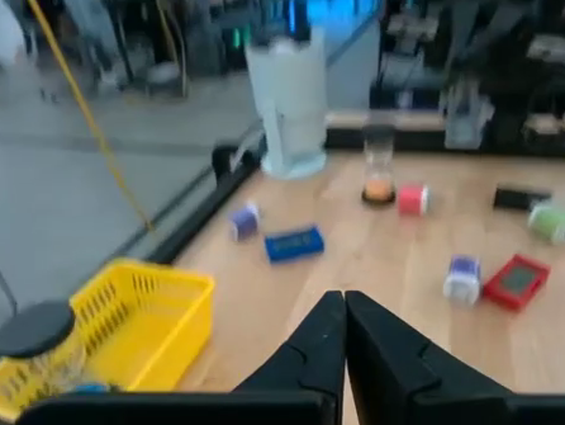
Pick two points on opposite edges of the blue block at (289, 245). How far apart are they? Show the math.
Actual size ≈ 6.1 cm
Edge pixels: (267, 250), (321, 239)
Apparent size = √((321 - 267)² + (250 - 239)²) = 55 px
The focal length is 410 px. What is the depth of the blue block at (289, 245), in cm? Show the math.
Distance from the camera = focal length · actual size / apparent size = 410 · 6.1 / 55 = 45.5 cm
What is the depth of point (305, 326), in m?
0.082
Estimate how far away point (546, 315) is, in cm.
35.4
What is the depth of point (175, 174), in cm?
259.5
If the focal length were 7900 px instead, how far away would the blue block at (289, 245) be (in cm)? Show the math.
Distance from the camera = focal length · actual size / apparent size = 7900 · 6.1 / 55 = 876.2 cm
